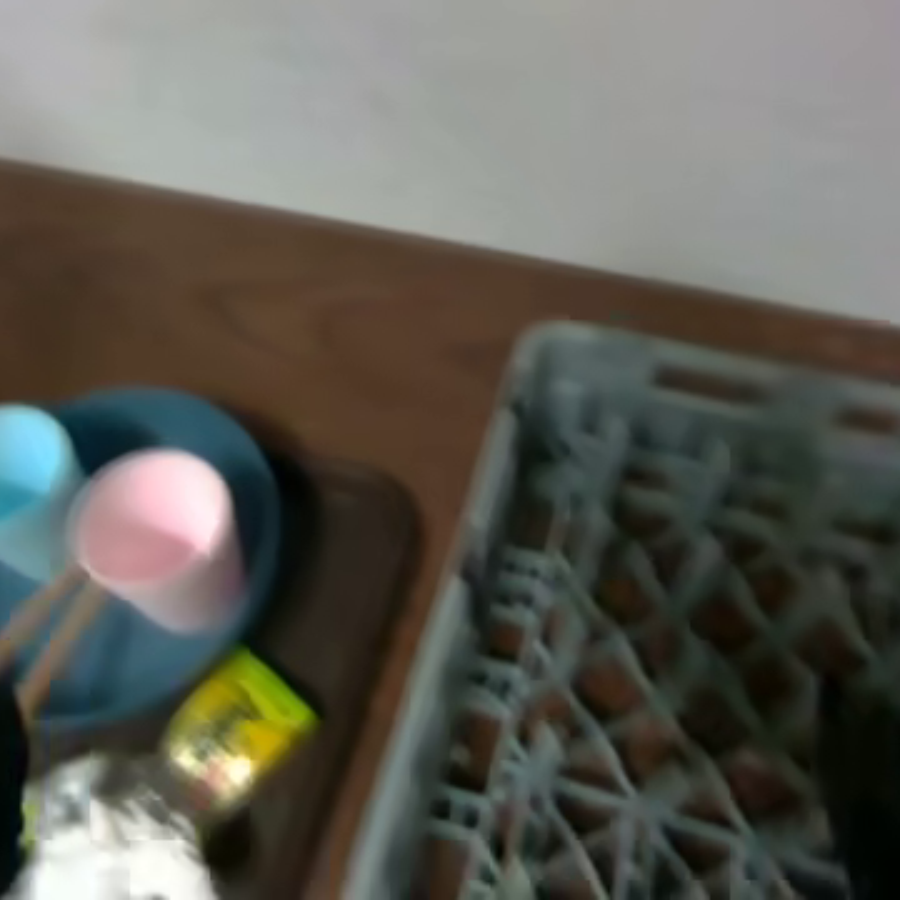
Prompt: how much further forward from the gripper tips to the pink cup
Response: approx. 11.3 in

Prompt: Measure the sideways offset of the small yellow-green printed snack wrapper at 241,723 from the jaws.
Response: 3.3 in left

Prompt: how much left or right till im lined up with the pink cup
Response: 5.1 in left

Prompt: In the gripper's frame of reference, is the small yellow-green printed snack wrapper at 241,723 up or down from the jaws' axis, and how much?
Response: 9.1 in down

